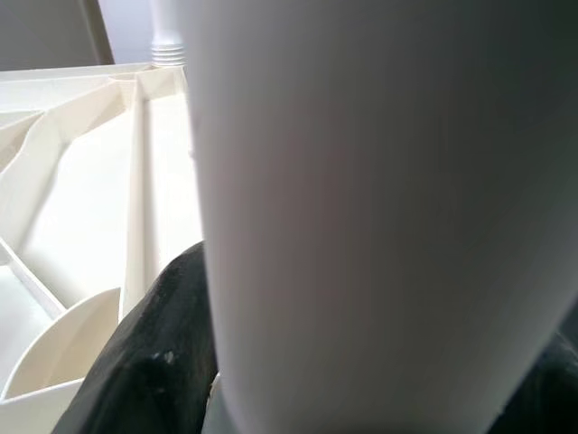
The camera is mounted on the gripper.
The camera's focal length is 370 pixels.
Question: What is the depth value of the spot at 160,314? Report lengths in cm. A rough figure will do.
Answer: 6 cm

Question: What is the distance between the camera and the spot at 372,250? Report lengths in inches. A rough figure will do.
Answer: 2 in

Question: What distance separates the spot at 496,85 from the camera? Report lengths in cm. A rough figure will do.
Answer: 4 cm

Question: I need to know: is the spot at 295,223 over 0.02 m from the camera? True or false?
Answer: True

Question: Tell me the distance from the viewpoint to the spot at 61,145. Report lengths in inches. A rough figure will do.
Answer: 12 in

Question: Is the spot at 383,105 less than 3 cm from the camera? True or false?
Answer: False

